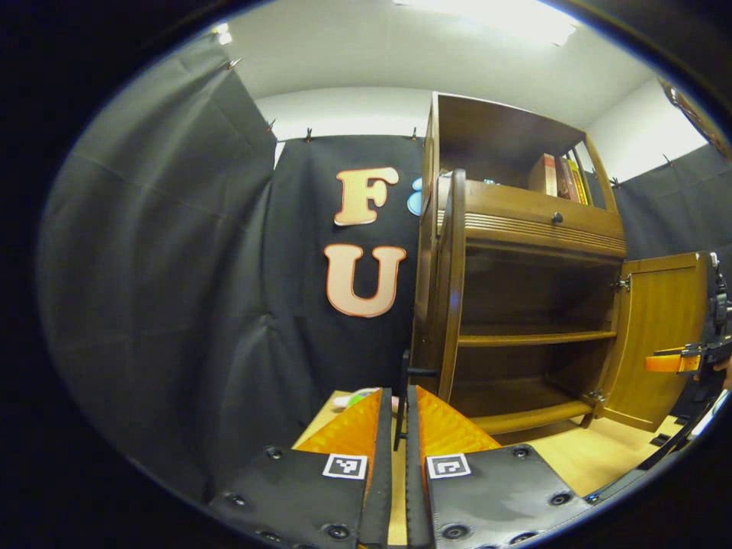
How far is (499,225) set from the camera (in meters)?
0.459

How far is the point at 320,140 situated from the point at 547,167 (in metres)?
1.071

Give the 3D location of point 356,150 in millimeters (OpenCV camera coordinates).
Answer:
(-65, -694, 1068)

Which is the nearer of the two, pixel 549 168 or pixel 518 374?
pixel 549 168

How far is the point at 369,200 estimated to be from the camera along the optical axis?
3.348 feet

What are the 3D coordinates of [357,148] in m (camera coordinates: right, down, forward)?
(-0.062, -0.712, 1.069)

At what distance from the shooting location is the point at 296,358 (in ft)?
3.172

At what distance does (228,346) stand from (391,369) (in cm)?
66.7

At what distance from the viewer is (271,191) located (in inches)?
40.13

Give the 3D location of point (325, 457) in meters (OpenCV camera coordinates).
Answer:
(-0.017, 0.073, 0.063)

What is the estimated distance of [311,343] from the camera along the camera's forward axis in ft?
3.311

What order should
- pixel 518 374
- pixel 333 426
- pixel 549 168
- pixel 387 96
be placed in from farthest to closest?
pixel 387 96, pixel 518 374, pixel 549 168, pixel 333 426

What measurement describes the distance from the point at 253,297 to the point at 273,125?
1.135 m

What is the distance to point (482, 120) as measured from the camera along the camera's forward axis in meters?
0.610

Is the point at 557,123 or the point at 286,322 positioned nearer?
the point at 557,123

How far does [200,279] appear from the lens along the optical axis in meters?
0.620

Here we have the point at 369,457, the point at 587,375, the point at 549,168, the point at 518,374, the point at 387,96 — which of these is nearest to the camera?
the point at 369,457

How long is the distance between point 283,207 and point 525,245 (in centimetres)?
96.4

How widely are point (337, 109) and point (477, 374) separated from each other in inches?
66.49

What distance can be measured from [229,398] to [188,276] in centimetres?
50.1

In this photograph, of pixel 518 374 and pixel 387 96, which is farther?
pixel 387 96

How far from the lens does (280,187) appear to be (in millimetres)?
1031

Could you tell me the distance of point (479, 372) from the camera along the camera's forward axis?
0.775m
